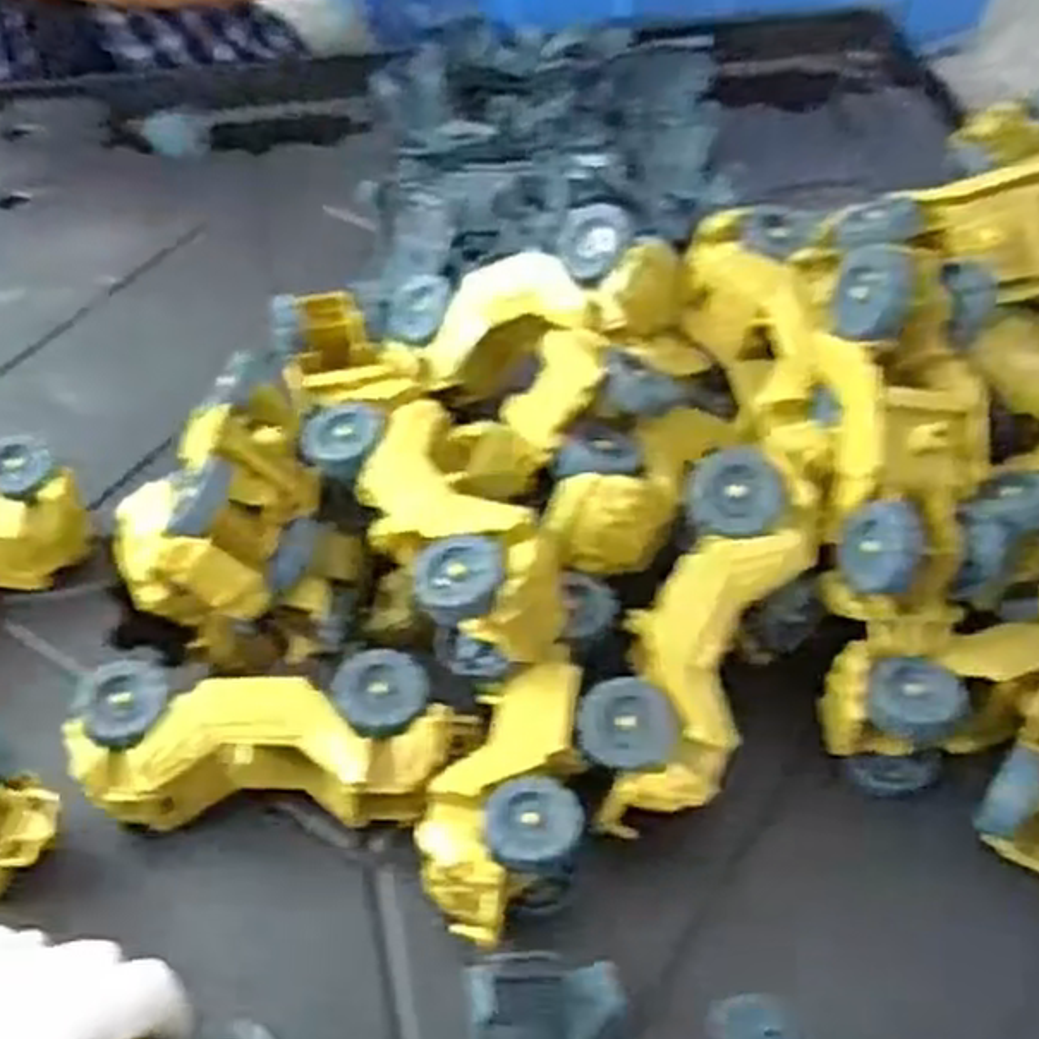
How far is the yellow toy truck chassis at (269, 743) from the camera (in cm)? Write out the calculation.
Edges: (63, 741), (472, 733)
True span ≈ 18.2 cm
Apparent span = √((472 − 63)² + (741 − 733)²) = 409 px
Focal length ≈ 1200 px
Depth = focal length × true span ÷ apparent span = 1200 × 18.2 ÷ 409 = 53.4 cm
